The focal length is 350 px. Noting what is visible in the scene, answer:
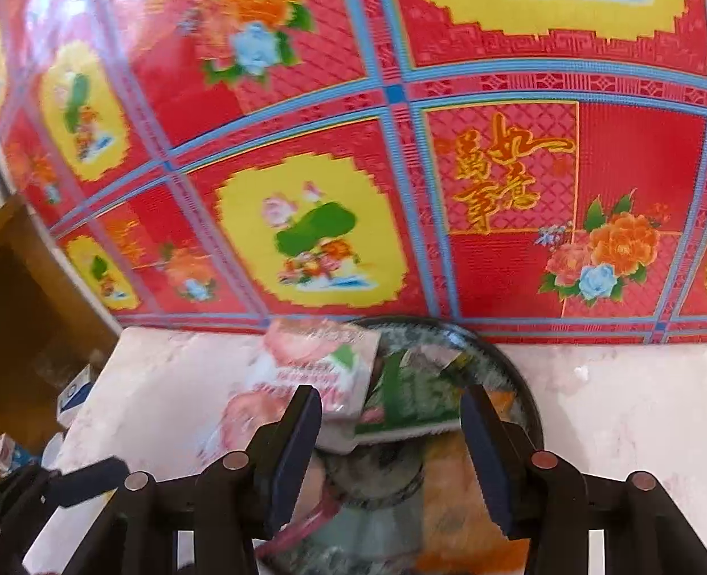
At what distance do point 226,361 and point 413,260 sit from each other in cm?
17.7

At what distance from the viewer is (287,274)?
0.760 feet

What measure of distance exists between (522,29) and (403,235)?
11.7 cm

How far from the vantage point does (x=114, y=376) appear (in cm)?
31.2

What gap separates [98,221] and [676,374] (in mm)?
458

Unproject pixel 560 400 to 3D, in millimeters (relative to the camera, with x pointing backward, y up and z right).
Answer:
(-161, -62, 113)

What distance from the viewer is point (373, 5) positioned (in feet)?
0.34

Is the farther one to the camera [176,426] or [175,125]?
[176,426]

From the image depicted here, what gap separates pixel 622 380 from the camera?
0.15m

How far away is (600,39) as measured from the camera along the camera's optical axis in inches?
3.14

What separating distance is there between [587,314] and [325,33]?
0.20m

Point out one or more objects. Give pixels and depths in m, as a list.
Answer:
- bowl (523, 405): 0.153 m
- green packet (409, 405): 0.153 m

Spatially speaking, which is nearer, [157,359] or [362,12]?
[362,12]

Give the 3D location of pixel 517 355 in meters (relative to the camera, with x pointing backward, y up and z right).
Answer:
(-0.196, -0.042, 0.100)

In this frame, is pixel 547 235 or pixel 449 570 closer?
pixel 449 570

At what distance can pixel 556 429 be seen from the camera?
0.15 meters

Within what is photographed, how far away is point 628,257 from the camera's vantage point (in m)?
0.14

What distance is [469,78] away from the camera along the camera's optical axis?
11.4cm
